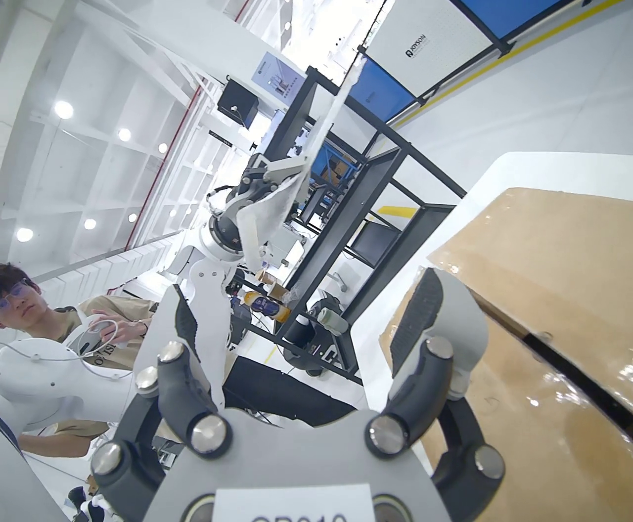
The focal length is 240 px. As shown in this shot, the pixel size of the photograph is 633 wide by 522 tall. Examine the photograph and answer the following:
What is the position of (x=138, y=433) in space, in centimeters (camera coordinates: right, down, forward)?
(-4.7, 4.8, 6.5)

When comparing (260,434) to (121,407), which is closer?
(260,434)

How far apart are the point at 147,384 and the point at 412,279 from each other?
604 mm

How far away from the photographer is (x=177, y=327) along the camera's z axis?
0.295 feet

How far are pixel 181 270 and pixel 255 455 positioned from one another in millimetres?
351

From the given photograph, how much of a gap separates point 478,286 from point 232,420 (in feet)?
0.740

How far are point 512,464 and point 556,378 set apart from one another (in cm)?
5.9

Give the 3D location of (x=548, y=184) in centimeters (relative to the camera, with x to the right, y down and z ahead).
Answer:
(42.5, -13.8, 38.0)

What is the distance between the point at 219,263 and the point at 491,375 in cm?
33.2

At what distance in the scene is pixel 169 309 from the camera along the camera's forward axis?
0.097 metres

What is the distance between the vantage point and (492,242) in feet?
0.745

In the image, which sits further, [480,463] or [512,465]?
[512,465]

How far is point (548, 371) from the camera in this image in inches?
5.38

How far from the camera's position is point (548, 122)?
1142 mm

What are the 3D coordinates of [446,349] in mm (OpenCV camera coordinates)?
(42, 26, 70)

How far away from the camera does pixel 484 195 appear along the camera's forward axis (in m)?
0.511

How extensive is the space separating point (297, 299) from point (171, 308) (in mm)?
742

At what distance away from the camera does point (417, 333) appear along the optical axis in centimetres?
8.1

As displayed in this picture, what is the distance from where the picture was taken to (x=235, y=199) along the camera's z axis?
0.290m

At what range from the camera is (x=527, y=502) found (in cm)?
11.5

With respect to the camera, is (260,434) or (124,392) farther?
(124,392)

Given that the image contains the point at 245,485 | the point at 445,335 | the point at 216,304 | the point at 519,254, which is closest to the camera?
the point at 245,485

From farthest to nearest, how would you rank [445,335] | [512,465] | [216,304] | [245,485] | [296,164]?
[216,304]
[296,164]
[512,465]
[445,335]
[245,485]
